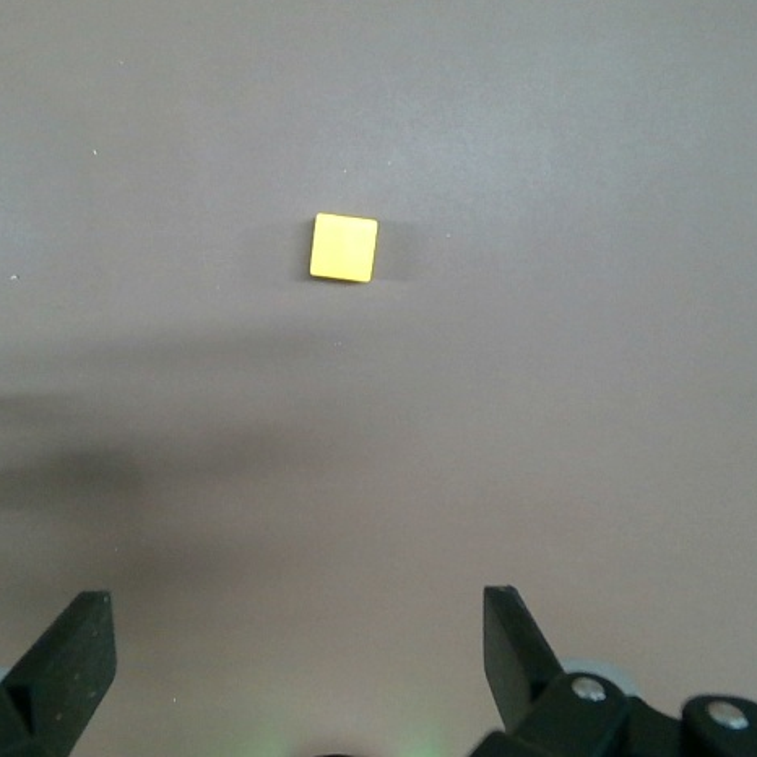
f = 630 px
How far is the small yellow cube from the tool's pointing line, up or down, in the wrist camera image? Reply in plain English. Shift 126 mm up to line up.
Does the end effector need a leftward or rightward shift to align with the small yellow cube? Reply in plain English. Looks like right.
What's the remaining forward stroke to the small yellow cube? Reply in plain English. 376 mm or so.
